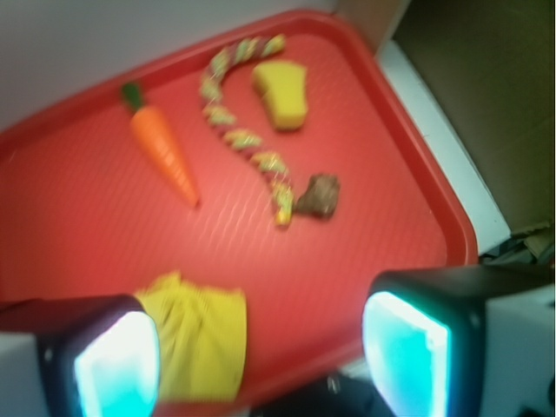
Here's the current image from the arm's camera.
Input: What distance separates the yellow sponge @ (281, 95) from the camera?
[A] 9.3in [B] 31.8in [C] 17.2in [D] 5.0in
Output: A
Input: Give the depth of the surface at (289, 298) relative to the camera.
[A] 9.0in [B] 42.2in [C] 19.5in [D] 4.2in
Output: A
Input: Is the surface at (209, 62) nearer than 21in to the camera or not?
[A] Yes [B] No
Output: A
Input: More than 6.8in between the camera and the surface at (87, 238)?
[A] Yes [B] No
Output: A
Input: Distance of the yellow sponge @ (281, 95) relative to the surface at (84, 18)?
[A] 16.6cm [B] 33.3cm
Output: A
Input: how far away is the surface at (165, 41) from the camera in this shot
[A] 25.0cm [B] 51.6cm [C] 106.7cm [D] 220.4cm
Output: A
